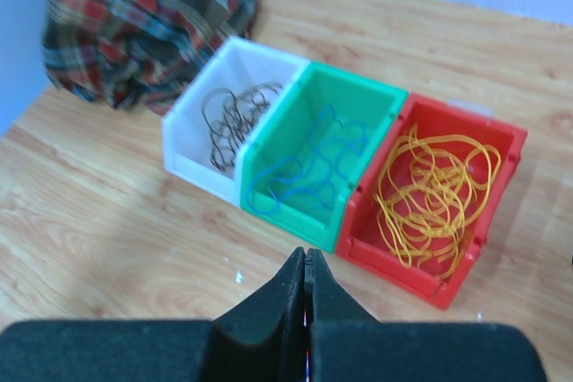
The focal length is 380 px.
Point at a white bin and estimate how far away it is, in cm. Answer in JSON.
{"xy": [245, 64], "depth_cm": 48.1}
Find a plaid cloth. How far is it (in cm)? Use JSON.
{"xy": [128, 47], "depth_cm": 52.5}
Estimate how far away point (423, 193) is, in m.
0.411
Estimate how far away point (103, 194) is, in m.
0.504
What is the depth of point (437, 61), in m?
0.500
